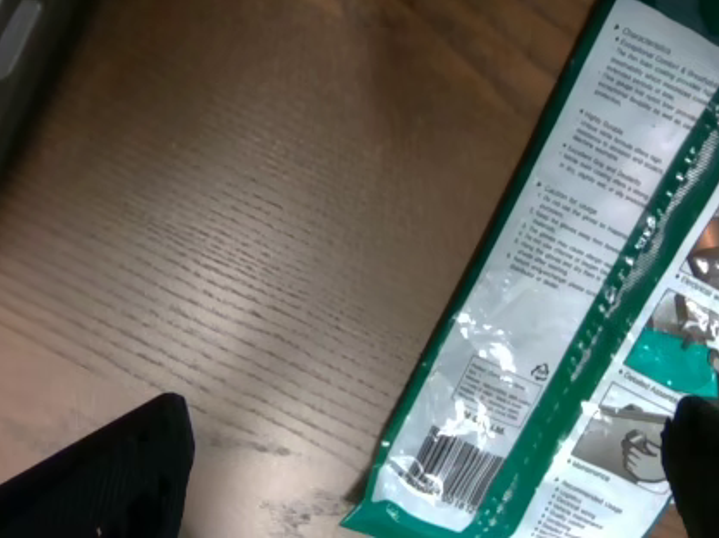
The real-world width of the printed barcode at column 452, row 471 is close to 4 centimetres.
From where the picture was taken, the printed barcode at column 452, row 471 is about 25 centimetres away.
